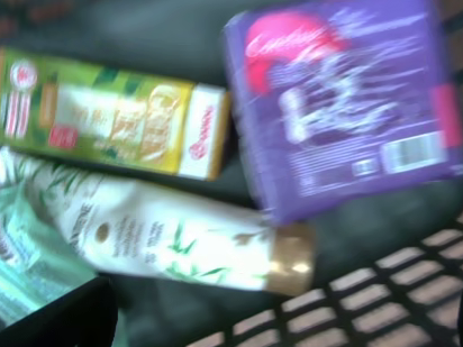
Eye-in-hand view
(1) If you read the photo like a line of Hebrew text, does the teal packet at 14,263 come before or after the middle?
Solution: after
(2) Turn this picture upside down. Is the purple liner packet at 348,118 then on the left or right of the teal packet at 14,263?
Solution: left
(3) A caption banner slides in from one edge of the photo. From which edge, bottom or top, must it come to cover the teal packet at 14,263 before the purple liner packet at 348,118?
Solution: bottom
